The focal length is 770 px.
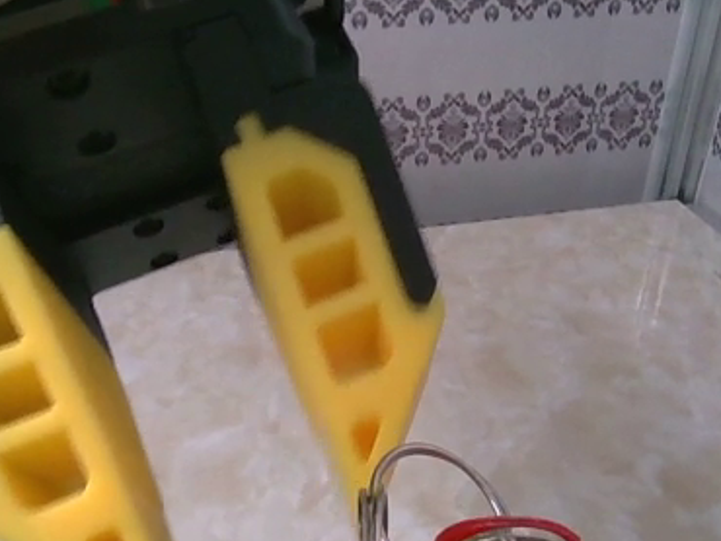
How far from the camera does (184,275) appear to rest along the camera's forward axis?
0.652m

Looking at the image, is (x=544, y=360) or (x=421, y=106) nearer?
(x=544, y=360)

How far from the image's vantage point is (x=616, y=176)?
81.5 cm

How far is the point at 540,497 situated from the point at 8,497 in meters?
0.371

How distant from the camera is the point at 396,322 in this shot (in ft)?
0.402

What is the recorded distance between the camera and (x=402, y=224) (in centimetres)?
12.5

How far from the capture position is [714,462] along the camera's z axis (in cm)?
45.2

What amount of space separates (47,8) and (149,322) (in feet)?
1.576

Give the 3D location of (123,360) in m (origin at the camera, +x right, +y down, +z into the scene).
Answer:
(-0.170, 0.065, 0.549)

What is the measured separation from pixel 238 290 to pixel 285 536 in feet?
0.858

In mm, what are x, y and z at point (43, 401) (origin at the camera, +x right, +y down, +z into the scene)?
(-50, 21, 119)

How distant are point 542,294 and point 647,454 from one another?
7.41 inches

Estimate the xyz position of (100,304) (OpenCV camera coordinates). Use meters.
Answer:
(-0.208, 0.028, 0.614)

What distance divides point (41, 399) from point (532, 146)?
71.2 centimetres

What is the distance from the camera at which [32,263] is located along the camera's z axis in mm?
121

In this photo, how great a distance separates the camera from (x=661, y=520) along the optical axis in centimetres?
41.4

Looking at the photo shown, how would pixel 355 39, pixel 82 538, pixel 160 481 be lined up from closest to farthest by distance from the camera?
pixel 82 538 → pixel 160 481 → pixel 355 39

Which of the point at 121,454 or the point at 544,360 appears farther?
the point at 544,360

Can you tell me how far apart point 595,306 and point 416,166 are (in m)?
0.244

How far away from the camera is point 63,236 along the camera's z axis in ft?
0.507

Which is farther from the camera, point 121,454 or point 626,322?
point 626,322

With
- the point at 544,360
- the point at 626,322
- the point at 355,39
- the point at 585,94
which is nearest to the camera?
the point at 544,360

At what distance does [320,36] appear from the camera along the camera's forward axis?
0.153m
